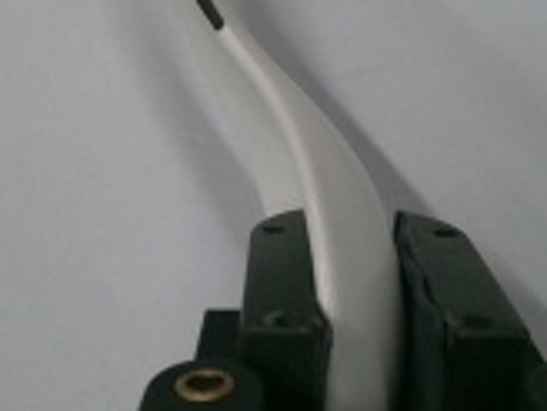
[request] From where the camera stands, is pixel (165, 248) or pixel (5, 65) closer?
[reply] pixel (165, 248)
[request] what's the real distance pixel (75, 192) to pixel (65, 48)
[reply] about 3.4 centimetres
[request] Please tell me the depth of pixel (455, 125) as seen from the camera.
[reply] about 12.4 centimetres
[request] In three-dimensional space, how far apart are pixel (418, 325) and pixel (165, 248)?
[reply] about 5.7 centimetres
[request] Figure out the depth difference between pixel (65, 48) and the closer pixel (258, 299)
[reply] about 7.1 centimetres
[request] So how far away from us is pixel (418, 325) in this picture?
[reply] about 7.9 centimetres
